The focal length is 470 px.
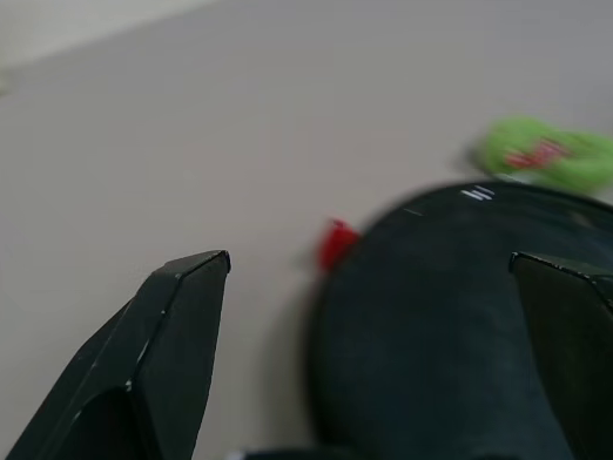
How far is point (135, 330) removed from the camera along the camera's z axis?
0.069 meters

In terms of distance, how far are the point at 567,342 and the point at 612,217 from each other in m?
0.178

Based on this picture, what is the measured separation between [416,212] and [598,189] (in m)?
0.127

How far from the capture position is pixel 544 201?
0.768 feet

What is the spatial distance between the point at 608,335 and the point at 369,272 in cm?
12.5

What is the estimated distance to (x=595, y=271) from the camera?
0.256ft

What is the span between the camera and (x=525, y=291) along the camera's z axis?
97mm

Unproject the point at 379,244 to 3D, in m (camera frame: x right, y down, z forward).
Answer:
(0.033, 0.006, 0.204)

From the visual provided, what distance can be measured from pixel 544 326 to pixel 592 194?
0.217 m

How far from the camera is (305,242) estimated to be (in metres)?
0.224

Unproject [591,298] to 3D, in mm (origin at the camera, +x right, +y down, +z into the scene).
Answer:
(47, 11, 72)

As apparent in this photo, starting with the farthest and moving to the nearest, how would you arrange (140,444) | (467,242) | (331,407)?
1. (467,242)
2. (331,407)
3. (140,444)

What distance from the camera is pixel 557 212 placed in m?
0.229

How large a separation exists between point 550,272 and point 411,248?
0.387 ft

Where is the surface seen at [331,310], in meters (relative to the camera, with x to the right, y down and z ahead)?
(0.010, 0.031, 0.176)

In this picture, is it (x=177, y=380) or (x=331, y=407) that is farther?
(x=331, y=407)

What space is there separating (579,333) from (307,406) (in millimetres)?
107

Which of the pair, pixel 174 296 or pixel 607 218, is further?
pixel 607 218

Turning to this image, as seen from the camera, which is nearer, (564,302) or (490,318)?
(564,302)

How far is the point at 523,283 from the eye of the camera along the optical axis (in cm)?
9.9

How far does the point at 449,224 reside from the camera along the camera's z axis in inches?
8.62

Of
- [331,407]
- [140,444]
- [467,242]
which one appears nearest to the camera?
[140,444]

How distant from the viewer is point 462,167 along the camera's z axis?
28.5cm
